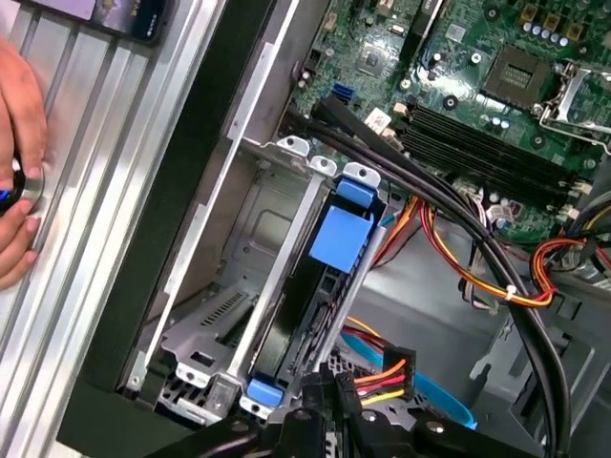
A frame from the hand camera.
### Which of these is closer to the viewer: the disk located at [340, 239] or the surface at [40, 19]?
The disk located at [340, 239]

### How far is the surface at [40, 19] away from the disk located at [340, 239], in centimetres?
Roughly 37.3 cm

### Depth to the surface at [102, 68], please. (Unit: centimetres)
Roughly 34.5 cm

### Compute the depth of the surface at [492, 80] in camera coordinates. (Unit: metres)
Roughly 0.297 m

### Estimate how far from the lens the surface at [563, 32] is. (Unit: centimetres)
Roughly 28.9 cm

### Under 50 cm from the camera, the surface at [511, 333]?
Yes

